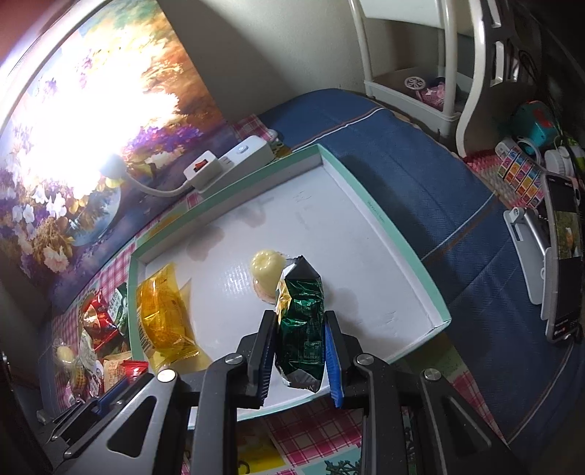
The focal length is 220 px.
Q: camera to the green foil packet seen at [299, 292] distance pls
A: That's 11.3 cm.
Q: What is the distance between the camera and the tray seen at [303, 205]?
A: Maybe 24.2 cm.
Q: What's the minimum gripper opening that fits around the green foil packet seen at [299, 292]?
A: Close to 2.2 cm.
